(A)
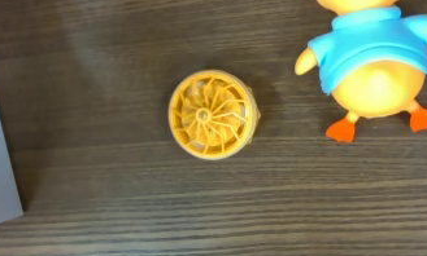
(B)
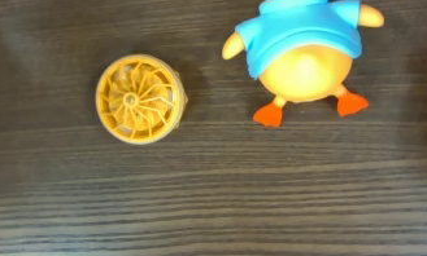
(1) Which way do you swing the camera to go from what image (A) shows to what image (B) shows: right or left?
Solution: Right
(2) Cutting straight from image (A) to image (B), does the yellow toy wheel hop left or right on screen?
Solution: Left
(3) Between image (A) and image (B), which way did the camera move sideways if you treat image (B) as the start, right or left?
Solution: Left
